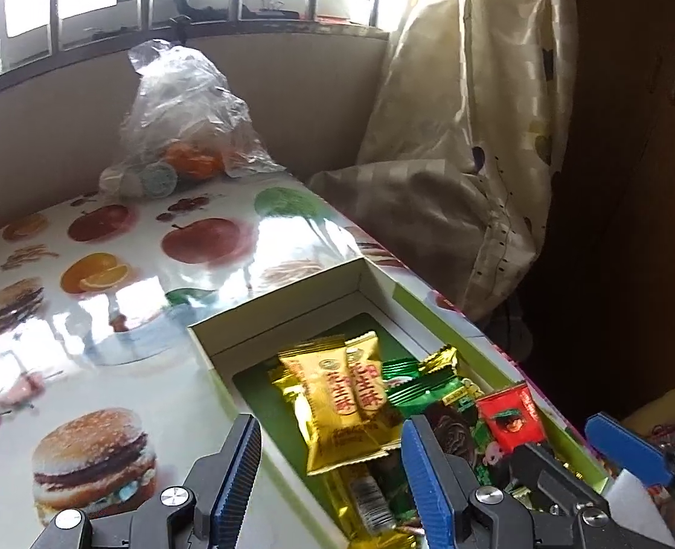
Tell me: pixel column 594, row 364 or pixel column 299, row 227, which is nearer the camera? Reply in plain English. Pixel column 299, row 227 is nearer the lens.
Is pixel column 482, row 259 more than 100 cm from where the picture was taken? no
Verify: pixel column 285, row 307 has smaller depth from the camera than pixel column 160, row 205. yes
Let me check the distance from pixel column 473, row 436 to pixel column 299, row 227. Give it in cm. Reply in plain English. ~27.2 cm
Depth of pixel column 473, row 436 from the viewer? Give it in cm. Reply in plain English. It's 18.3 cm away.
